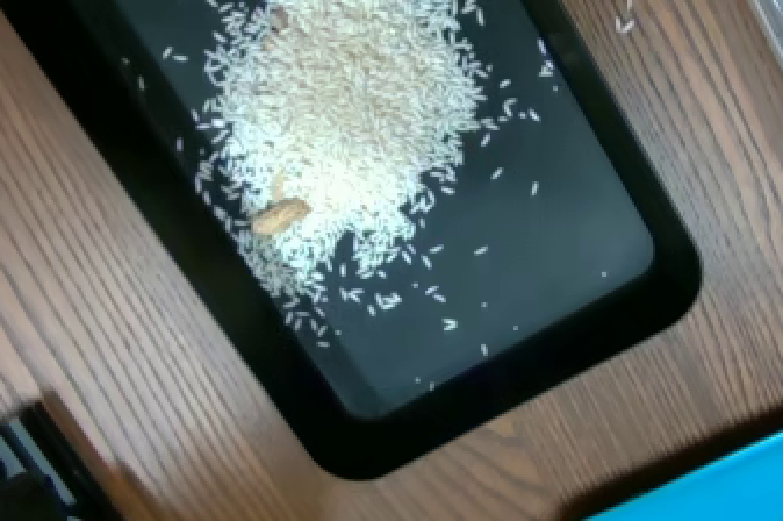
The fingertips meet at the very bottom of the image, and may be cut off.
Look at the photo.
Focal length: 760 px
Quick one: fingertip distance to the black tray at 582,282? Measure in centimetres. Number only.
26.2

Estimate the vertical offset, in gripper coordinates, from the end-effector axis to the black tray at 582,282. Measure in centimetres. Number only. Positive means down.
9.4

